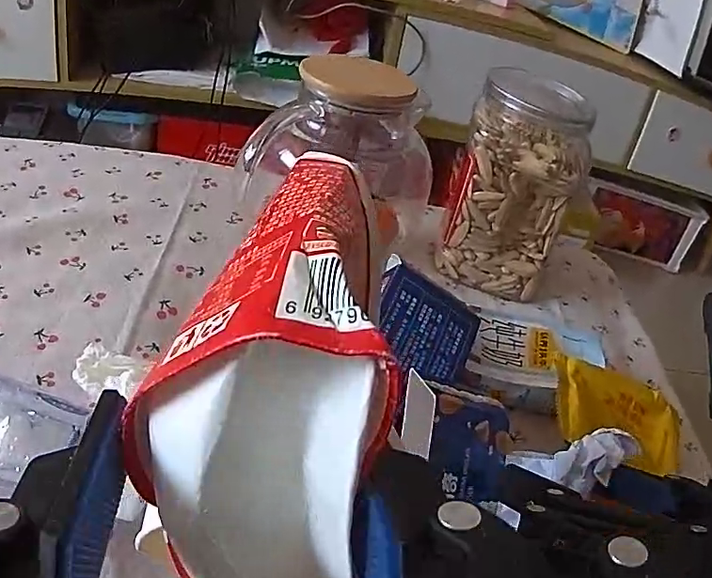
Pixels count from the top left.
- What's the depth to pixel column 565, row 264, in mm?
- 483 mm.
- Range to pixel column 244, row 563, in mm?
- 91 mm.
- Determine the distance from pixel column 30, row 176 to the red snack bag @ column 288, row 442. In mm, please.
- 415 mm.
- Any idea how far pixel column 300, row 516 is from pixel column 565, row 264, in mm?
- 439 mm.
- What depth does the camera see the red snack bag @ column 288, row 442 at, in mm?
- 95 mm.
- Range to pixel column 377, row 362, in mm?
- 97 mm.
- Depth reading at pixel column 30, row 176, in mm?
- 407 mm.
